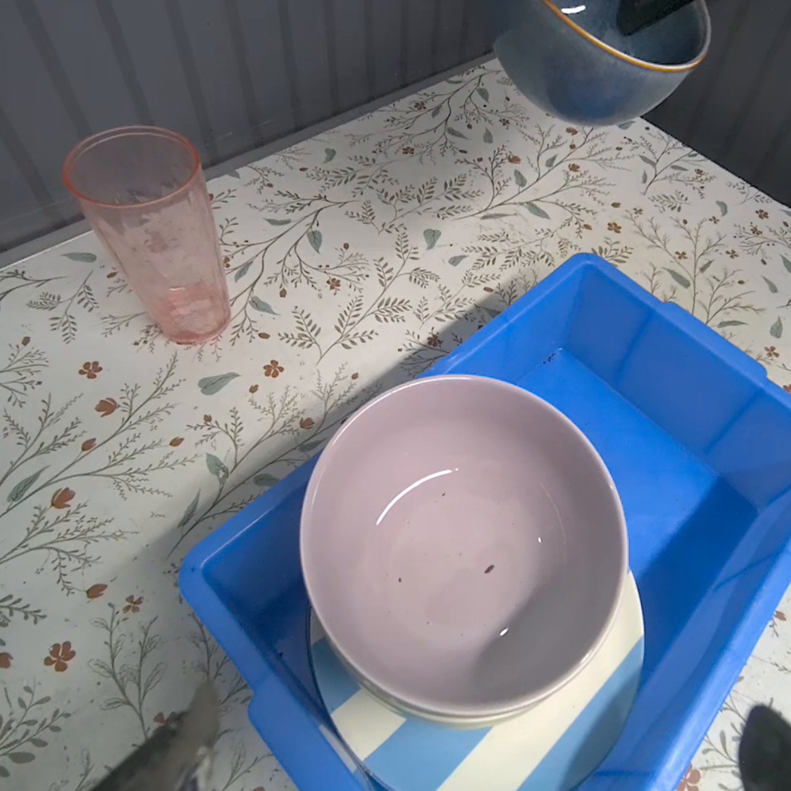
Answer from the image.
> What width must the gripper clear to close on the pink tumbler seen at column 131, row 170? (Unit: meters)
Maybe 0.07 m.
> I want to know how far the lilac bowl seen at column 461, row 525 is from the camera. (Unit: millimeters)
Looks like 304 mm.
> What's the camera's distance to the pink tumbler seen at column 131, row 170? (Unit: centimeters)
Somewhere near 39 cm.
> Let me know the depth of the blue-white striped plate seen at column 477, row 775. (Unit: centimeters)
About 29 cm from the camera.
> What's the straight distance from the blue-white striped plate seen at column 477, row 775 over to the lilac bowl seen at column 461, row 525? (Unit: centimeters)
roughly 12 cm
